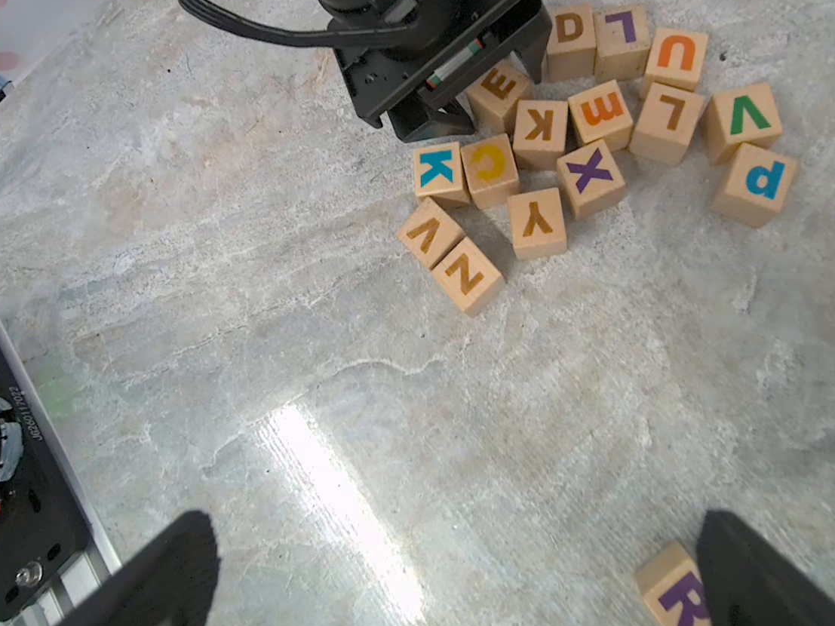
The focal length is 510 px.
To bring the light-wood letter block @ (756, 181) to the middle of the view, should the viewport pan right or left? right
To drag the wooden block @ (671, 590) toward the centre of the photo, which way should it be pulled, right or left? left
